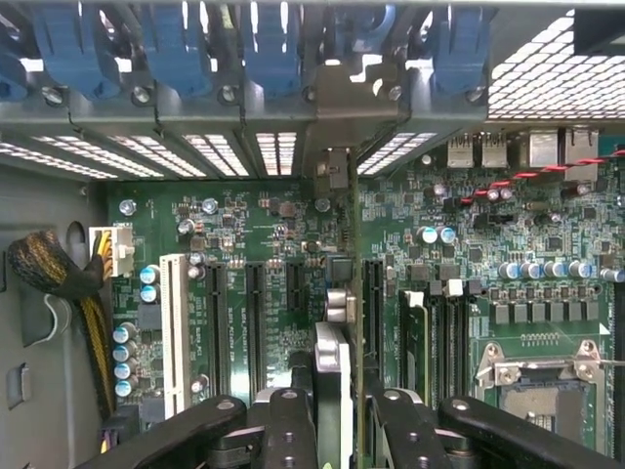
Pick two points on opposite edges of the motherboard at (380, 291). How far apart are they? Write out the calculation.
Real size ~ 26.8 cm
Opposite edges: (126, 277), (612, 305)
Apparent size = sqrt((612 - 126)**2 + (305 - 277)**2) = 487 px
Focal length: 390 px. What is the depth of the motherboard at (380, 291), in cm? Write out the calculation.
Distance from the camera = focal length * real size / apparent size = 390 * 26.8 / 487 = 21.5 cm
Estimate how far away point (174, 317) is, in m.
0.190
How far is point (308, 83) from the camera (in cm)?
9.2
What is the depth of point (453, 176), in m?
0.207
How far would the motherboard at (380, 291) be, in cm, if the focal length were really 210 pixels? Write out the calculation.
Distance from the camera = focal length * real size / apparent size = 210 * 26.8 / 487 = 11.6 cm
